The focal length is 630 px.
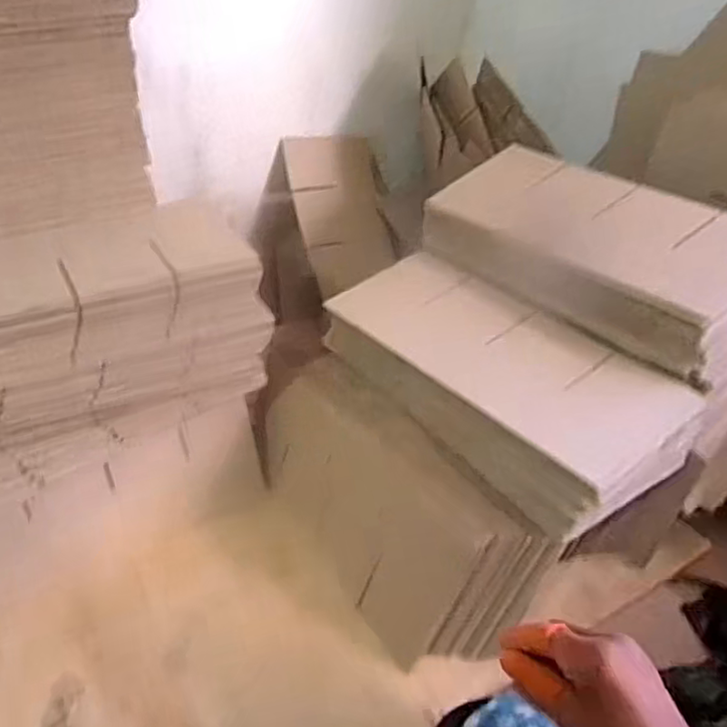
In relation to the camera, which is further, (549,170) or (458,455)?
(549,170)

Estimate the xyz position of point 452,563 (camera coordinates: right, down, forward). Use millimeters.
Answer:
(81, 200, 655)

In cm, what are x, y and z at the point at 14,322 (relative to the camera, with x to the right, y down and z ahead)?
(-32.1, -3.8, 53.2)

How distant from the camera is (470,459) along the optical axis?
65.5 cm

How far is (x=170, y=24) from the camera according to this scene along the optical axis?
0.84 metres

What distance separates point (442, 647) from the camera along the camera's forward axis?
665 millimetres

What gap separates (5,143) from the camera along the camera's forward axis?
24.23 inches

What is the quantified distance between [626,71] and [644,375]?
48.6 centimetres

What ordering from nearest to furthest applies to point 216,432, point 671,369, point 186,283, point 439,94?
point 186,283, point 671,369, point 216,432, point 439,94

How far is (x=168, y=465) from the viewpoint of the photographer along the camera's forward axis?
742 millimetres

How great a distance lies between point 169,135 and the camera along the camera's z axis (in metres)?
0.90

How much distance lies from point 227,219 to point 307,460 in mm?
477

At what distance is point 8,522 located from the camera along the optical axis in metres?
0.66

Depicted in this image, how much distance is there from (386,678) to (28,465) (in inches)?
16.35

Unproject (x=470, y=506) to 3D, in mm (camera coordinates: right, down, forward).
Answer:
(97, 141, 652)

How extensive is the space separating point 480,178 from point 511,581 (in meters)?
0.50

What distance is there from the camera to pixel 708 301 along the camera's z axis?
68.2cm

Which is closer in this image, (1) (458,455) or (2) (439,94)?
(1) (458,455)

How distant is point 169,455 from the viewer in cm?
74.4

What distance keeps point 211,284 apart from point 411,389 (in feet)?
0.79

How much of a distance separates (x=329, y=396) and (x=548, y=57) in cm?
63.3

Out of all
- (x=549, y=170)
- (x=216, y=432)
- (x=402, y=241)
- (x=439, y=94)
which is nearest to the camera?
(x=216, y=432)

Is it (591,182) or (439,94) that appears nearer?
(591,182)
